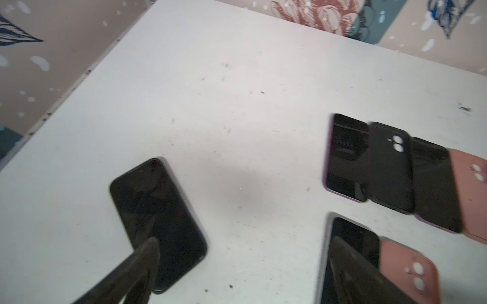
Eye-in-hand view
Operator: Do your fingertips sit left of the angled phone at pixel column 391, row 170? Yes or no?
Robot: Yes
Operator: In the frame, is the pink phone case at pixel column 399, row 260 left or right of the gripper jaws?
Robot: right
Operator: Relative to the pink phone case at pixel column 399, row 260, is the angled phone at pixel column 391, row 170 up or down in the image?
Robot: up
